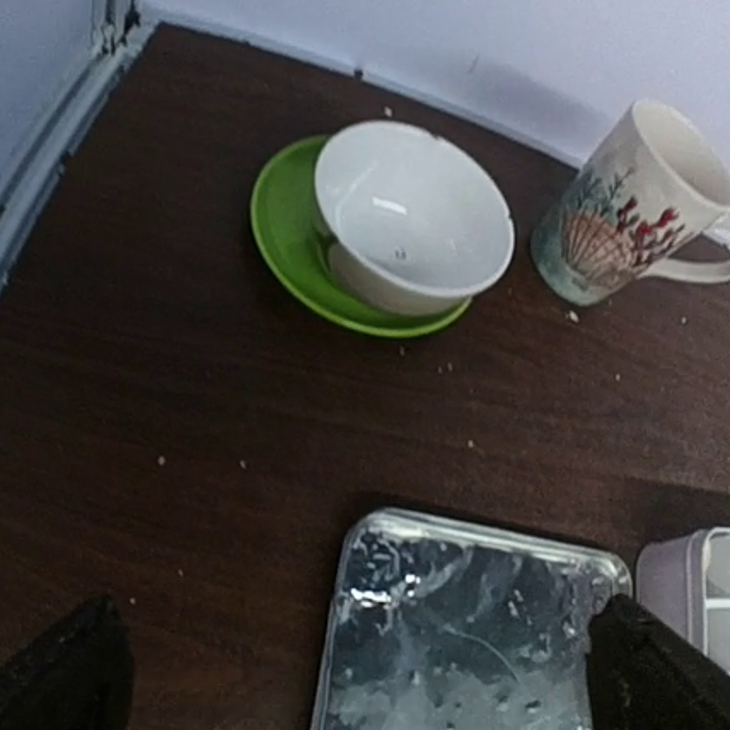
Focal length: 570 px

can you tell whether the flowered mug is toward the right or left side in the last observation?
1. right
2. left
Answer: 1. right
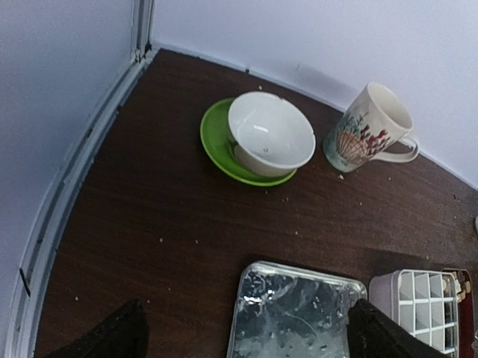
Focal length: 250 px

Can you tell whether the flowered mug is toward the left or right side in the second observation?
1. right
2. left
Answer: 1. right
